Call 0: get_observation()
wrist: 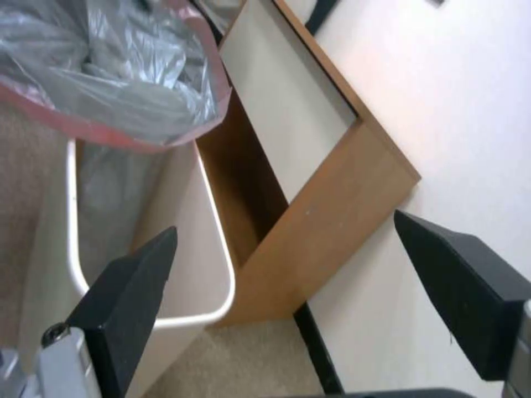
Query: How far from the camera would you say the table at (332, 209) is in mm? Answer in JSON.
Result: {"estimate_mm": 490}
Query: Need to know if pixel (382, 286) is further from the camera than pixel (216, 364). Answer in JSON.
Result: {"estimate": true}
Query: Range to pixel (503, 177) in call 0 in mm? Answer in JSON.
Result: {"estimate_mm": 517}
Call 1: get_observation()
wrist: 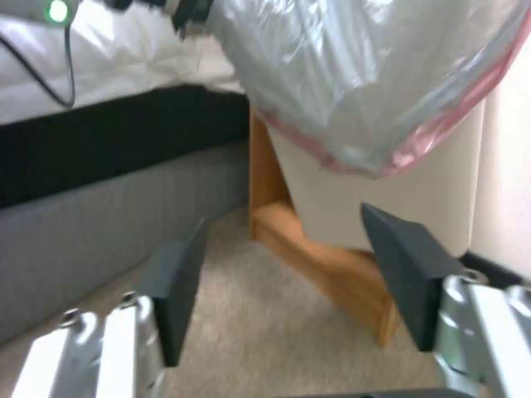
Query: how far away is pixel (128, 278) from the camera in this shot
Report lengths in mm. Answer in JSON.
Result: {"estimate_mm": 629}
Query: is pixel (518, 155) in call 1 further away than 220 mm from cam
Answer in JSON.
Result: {"estimate": true}
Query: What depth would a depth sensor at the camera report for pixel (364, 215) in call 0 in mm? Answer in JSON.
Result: {"estimate_mm": 570}
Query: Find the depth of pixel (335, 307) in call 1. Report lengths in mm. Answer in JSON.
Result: {"estimate_mm": 577}
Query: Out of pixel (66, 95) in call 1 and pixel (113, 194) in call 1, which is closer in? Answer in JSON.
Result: {"estimate": "pixel (66, 95) in call 1"}
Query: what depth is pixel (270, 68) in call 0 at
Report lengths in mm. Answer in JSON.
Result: {"estimate_mm": 507}
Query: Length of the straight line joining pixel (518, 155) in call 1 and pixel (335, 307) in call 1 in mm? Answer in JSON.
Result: {"estimate_mm": 453}
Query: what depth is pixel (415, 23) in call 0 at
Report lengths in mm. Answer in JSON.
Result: {"estimate_mm": 662}
